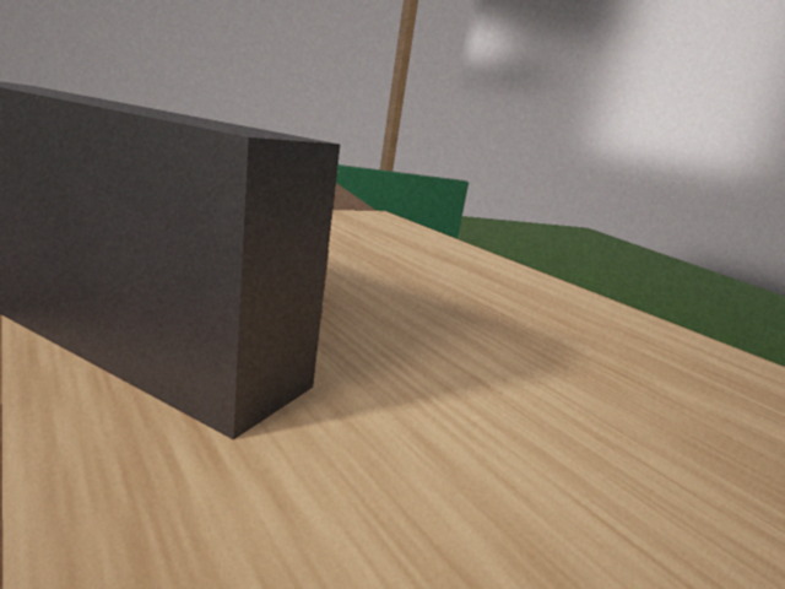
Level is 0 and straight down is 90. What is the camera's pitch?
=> 19 degrees
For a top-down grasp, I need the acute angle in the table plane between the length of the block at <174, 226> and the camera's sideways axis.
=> 28 degrees
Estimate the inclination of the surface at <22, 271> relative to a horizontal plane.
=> 90 degrees
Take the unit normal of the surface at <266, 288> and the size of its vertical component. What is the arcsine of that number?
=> 0 degrees
